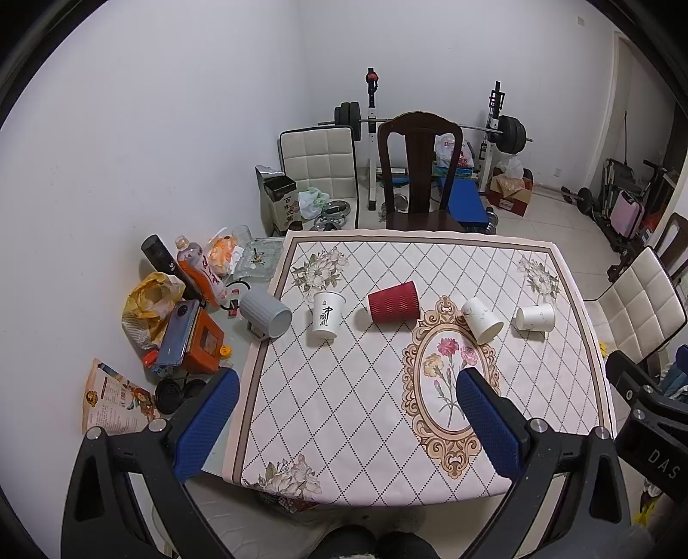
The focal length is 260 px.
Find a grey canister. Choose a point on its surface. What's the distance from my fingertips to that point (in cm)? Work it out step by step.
Where the fingertips would meet: at (345, 360), depth ≈ 13.1 cm
Grey canister: at (268, 317), depth ≈ 52.9 cm
Forward = object depth - fingertip depth = 52.9 - 13.1 = 39.8 cm
Right of the fingertips ≈ -15.9 cm
Down from the fingertips ≈ 1.9 cm
Distance = √(forward² + right² + down²) = √(39.8² + (-15.9)² + 1.9²) = 42.9 cm
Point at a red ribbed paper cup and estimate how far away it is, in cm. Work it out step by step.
Position in the image: (395, 303)
Edges: (367, 309), (418, 299)
Size in pixels = √((418 - 367)² + (309 - 299)²) = 52 px
Real size ≈ 10.5 cm
Depth = focal length × real size / size in pixels = 260 × 10.5 / 52 = 52.5 cm
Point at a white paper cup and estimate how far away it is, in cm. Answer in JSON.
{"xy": [481, 319], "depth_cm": 49.3}
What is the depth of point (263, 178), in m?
1.08
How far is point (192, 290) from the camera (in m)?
0.59
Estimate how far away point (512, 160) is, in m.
1.62
